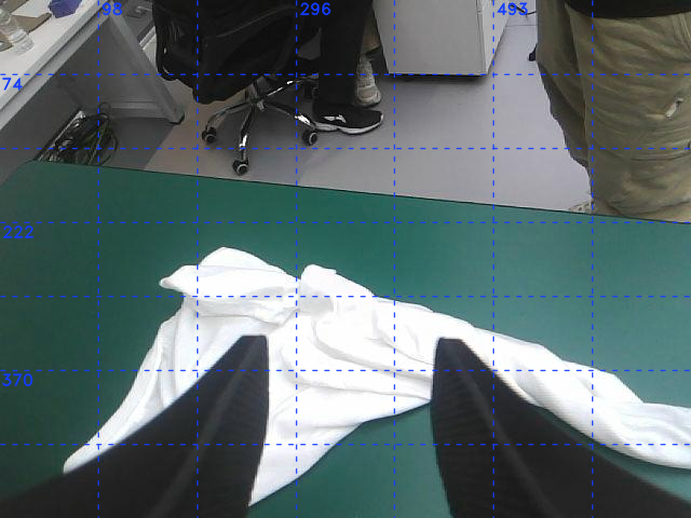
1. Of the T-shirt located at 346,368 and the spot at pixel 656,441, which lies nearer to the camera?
Closer: the spot at pixel 656,441
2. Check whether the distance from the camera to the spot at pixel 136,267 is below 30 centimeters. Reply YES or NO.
NO
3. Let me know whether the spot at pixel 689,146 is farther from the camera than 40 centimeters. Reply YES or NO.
YES
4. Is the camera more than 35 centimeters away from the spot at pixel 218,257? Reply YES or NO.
YES
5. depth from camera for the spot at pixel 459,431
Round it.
10 centimeters.
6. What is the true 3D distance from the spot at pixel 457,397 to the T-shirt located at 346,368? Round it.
I'd say 45 centimeters.
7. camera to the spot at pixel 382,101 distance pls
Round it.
Roughly 214 centimeters.
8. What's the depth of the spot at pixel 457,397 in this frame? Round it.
The camera is 10 centimeters from the spot at pixel 457,397.
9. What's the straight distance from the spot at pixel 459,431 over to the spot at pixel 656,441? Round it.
Around 41 centimeters, point to point.
